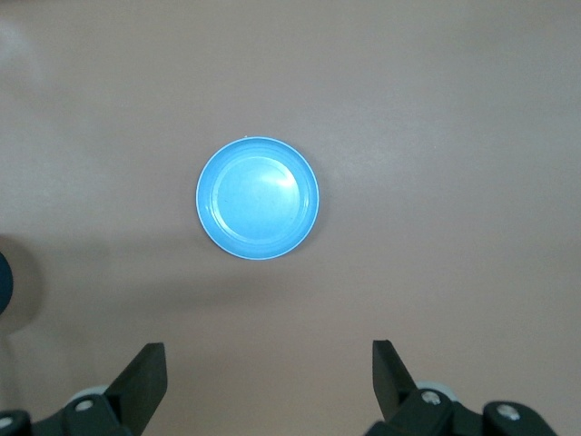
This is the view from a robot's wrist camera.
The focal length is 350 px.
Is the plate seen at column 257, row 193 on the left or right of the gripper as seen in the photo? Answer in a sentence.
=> Horizontally, the plate seen at column 257, row 193 is offset from the gripper to the left.
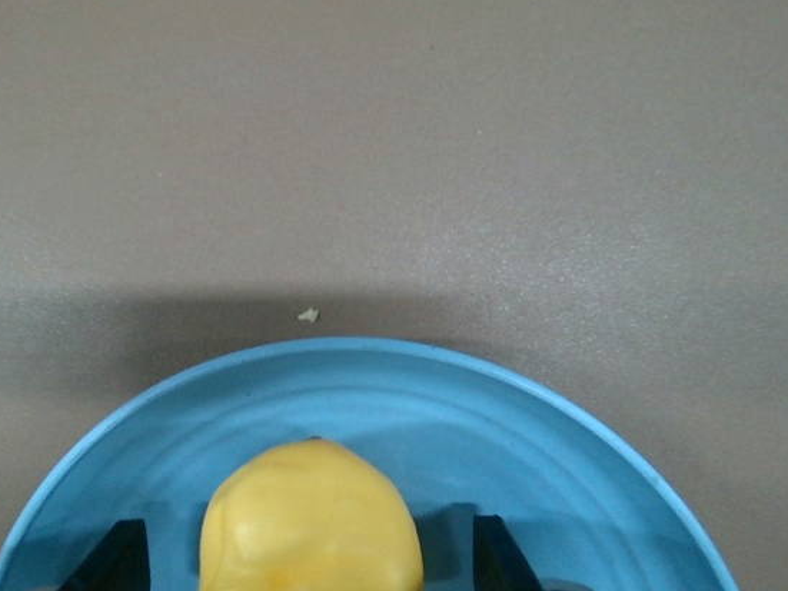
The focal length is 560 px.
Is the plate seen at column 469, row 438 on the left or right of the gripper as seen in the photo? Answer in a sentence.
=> Horizontally, the plate seen at column 469, row 438 is offset from the gripper to the right.
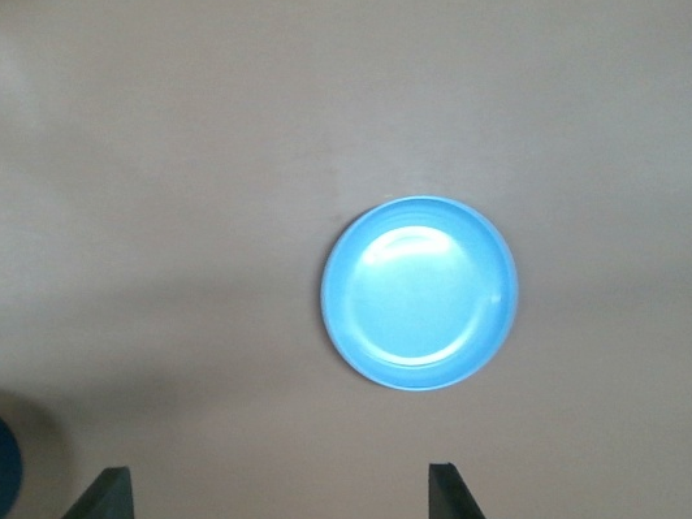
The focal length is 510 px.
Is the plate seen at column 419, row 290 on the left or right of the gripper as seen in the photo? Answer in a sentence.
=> Horizontally, the plate seen at column 419, row 290 is offset from the gripper to the right.
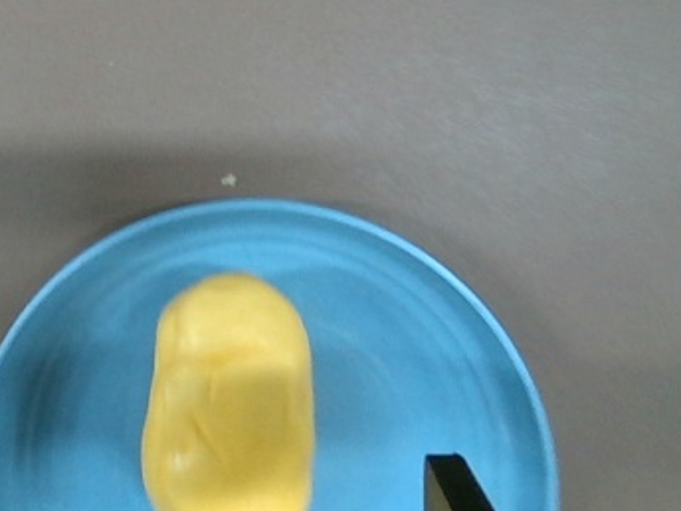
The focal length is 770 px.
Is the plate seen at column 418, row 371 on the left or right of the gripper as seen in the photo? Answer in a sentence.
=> Horizontally, the plate seen at column 418, row 371 is offset from the gripper to the right.
